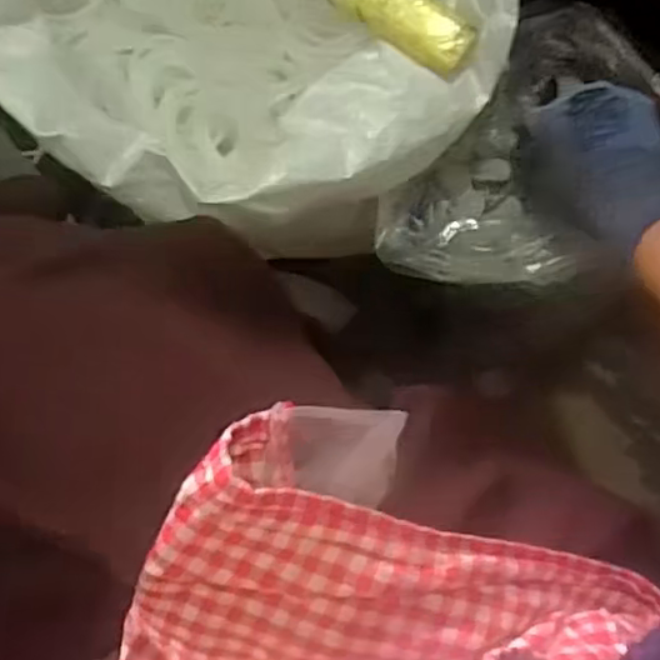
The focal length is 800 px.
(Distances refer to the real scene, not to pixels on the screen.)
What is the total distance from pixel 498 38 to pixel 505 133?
0.315 ft

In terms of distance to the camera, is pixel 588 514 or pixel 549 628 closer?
pixel 549 628

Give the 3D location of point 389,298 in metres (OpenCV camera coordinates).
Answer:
(0.060, -0.032, 0.807)

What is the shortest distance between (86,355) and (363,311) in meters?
0.48

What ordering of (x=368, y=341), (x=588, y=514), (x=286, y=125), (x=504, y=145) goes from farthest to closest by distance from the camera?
1. (x=368, y=341)
2. (x=504, y=145)
3. (x=286, y=125)
4. (x=588, y=514)

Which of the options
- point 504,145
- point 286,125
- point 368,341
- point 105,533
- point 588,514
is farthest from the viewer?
point 368,341

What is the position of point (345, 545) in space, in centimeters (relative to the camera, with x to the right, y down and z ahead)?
(0.7, 9.8, 36.6)

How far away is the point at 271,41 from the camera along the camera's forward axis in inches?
21.44

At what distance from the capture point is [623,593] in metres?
0.43

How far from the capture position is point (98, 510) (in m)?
0.37

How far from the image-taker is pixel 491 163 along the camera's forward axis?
0.61 m

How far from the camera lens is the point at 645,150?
1.664 feet

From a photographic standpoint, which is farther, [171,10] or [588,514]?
[171,10]

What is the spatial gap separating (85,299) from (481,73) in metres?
0.31

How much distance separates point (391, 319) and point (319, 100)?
1.123ft

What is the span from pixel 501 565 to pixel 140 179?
1.053 ft

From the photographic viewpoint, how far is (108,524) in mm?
371

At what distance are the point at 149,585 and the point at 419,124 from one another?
0.32 m

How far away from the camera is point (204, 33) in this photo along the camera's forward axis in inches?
21.41

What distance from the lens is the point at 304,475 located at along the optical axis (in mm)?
367

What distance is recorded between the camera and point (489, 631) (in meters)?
0.39

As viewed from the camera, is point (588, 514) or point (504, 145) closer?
point (588, 514)

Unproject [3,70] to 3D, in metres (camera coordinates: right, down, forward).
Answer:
(-0.207, -0.164, 0.511)
